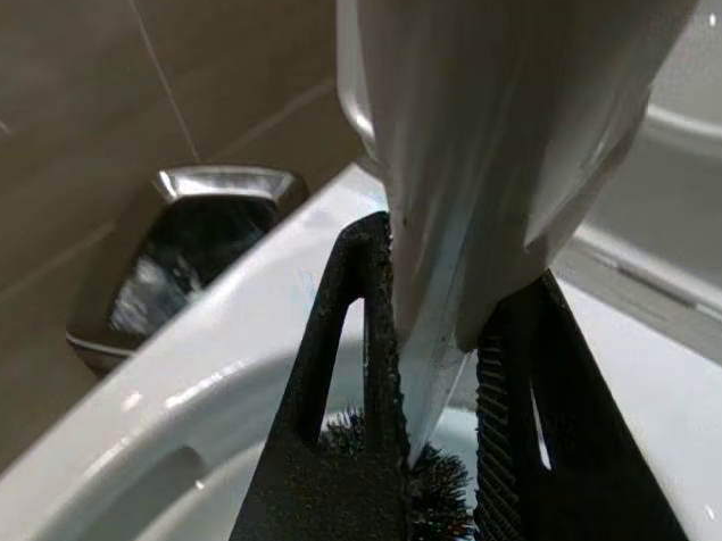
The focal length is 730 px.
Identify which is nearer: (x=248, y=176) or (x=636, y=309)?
(x=636, y=309)

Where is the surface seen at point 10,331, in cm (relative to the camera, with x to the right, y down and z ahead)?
(-33.1, 5.7, 68.5)

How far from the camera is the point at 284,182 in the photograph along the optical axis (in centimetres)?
65.9

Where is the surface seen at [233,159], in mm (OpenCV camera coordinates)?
(-132, -115, 759)

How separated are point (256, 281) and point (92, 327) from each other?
23.4 centimetres

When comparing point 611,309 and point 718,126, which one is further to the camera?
point 611,309

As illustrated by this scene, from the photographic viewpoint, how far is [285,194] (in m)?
0.651

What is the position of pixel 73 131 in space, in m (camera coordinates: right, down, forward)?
(-0.253, -0.122, 0.641)

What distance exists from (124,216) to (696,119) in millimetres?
520

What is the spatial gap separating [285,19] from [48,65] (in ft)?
0.767

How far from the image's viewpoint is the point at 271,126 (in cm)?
77.0

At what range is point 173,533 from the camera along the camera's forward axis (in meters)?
0.407

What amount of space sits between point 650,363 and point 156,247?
0.461 metres

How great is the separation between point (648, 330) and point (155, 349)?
0.849ft

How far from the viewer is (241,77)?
722 millimetres

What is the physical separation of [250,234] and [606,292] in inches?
16.32

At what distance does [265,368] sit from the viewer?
391mm

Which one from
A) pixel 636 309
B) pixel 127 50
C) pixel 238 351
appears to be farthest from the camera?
pixel 127 50

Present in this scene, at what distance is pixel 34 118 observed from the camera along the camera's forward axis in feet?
2.018

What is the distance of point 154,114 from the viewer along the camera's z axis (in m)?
0.680

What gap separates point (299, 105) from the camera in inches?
30.79

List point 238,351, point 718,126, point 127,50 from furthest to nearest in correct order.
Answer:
point 127,50, point 238,351, point 718,126
